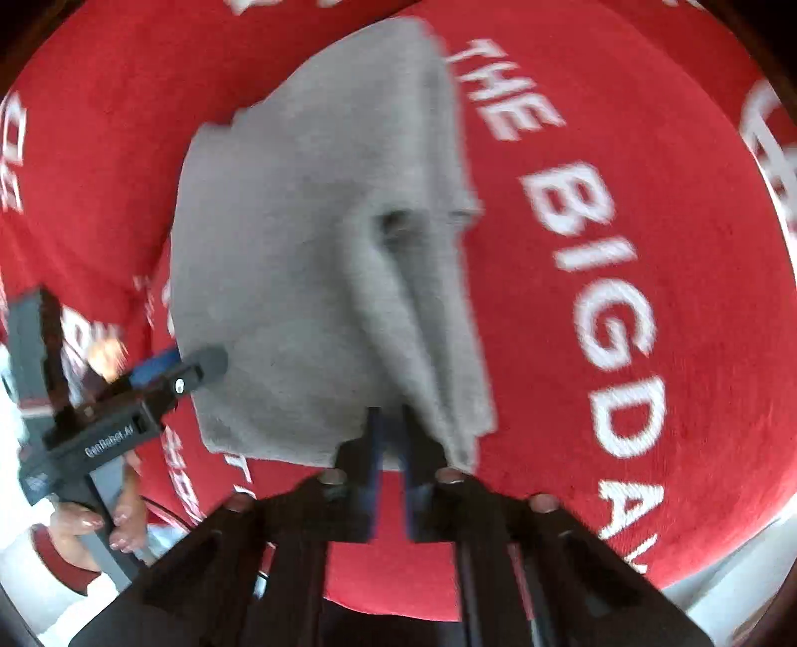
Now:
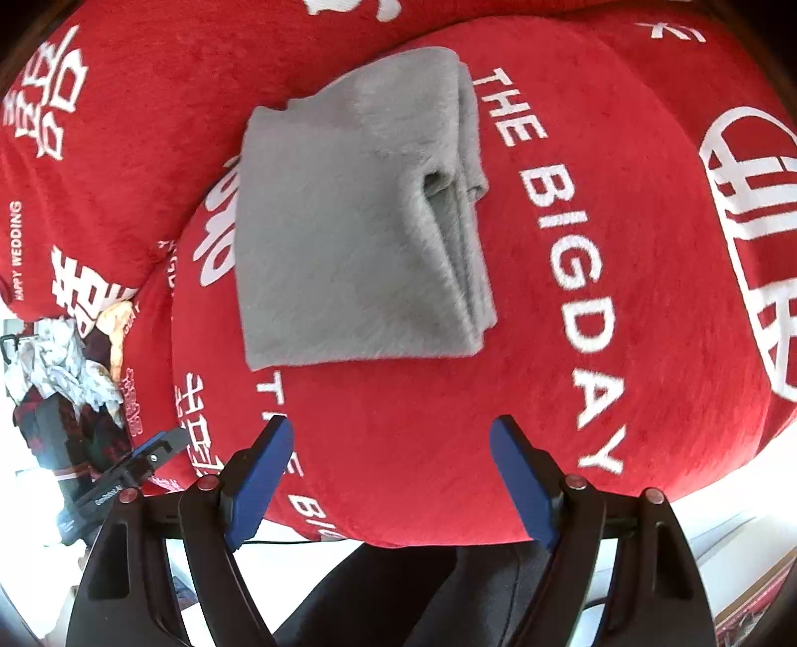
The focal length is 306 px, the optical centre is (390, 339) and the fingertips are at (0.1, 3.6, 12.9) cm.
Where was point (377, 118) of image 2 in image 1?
[314, 125]
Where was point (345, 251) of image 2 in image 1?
[286, 324]
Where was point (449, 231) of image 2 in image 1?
[418, 299]
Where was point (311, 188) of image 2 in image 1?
[242, 232]
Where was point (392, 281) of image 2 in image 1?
[346, 375]
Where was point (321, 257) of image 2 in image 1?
[260, 330]
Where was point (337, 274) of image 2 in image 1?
[279, 356]
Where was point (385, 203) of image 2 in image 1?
[328, 258]
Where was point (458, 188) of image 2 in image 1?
[427, 227]
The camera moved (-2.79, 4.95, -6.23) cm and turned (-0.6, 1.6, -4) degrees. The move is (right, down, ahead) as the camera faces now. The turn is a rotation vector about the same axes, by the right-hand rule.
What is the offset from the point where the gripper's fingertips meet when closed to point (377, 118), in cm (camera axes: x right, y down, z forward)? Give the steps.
Match in image 1: (314, 125)
Lens distortion: too large to triangulate
Depth by eye ≈ 19.1 cm
Right of the camera ≈ -1.0 cm
Down from the camera ≈ -17.1 cm
Offset = (right, down, depth) − fingertips = (-1.0, -17.1, 19.1) − (0.1, 3.6, 12.9) = (-1.1, -20.7, 6.2) cm
If I closed now, would that point be between the fingertips? no
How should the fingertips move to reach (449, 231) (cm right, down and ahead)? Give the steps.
Match in image 1: (418, 299)
Lens distortion: too large to triangulate
Depth by eye ≈ 17.5 cm
Right of the camera ≈ 3.6 cm
Down from the camera ≈ -6.5 cm
Offset = (right, down, depth) − fingertips = (3.6, -6.5, 17.5) − (0.1, 3.6, 12.9) = (3.5, -10.1, 4.6) cm
If I closed now, would that point be between the fingertips? no
